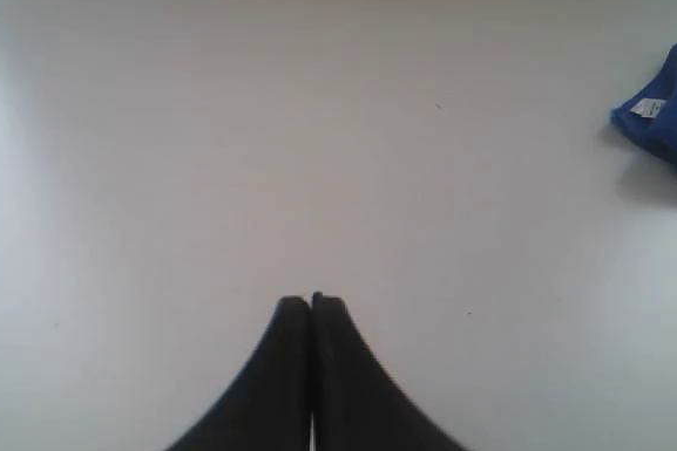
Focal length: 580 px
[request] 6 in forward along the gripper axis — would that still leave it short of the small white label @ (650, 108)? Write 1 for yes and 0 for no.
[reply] 1
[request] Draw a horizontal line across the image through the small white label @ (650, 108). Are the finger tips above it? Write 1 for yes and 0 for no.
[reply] 0.
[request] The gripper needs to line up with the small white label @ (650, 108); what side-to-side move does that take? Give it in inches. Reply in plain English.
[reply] Compared with the fingertips, the small white label @ (650, 108) sits off to the side by 8.4 in right.
